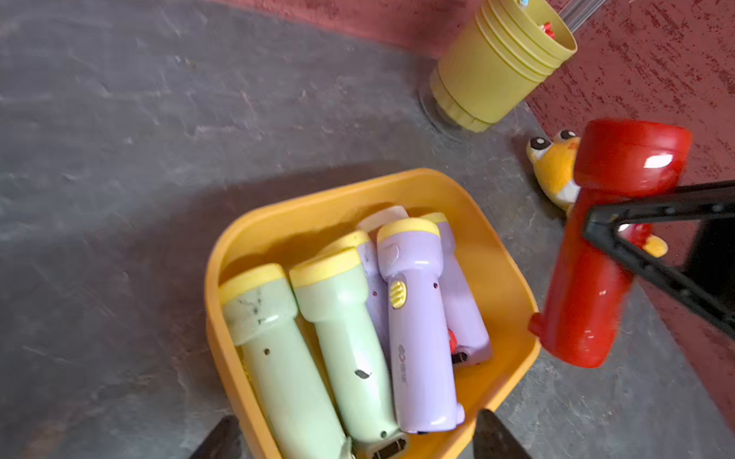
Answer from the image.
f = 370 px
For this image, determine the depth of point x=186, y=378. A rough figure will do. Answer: 0.21 metres.
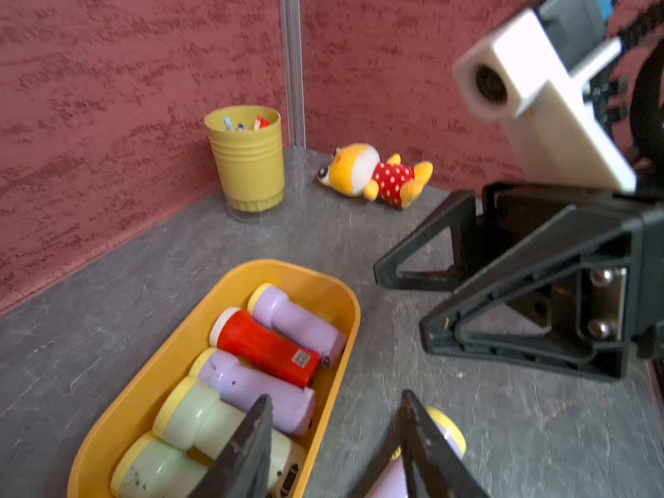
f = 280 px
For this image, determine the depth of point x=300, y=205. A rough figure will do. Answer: 0.55 metres.
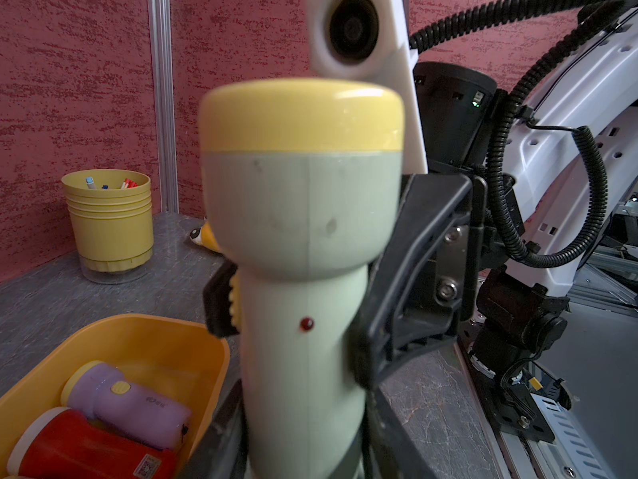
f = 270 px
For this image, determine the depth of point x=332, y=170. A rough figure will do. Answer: 0.05 metres.
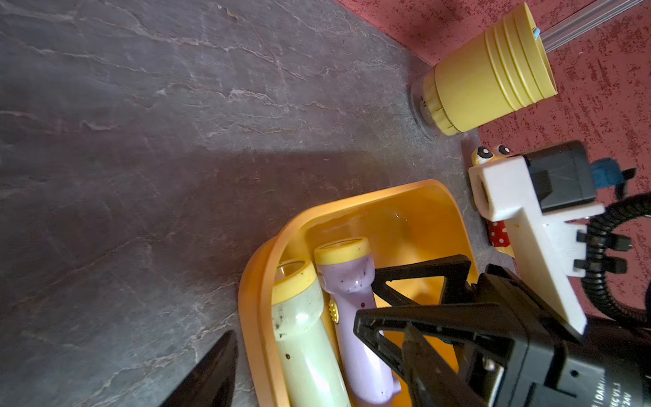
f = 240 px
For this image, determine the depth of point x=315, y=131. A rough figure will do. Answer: 0.24 metres.
